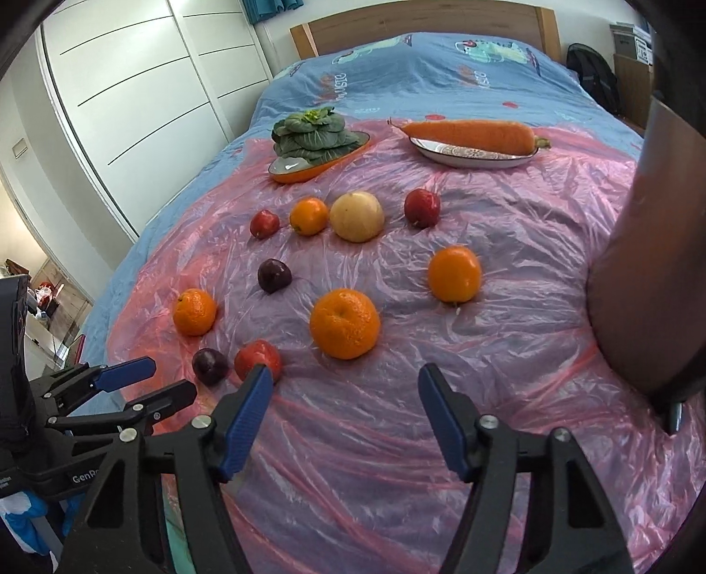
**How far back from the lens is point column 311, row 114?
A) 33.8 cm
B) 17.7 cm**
A

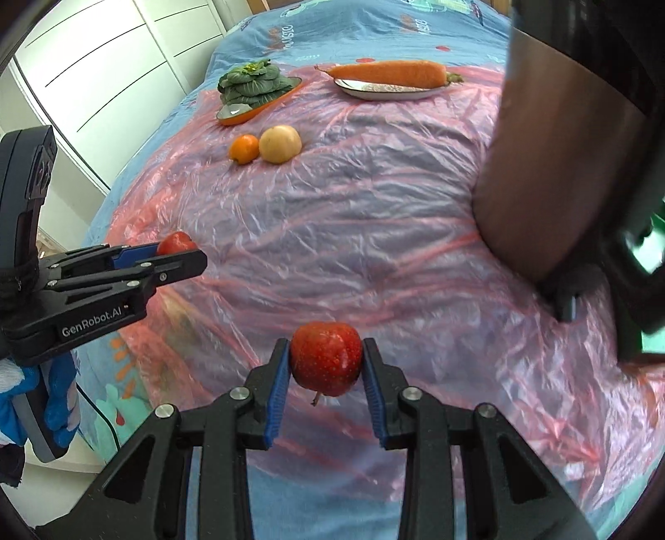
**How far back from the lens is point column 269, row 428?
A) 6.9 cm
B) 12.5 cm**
A

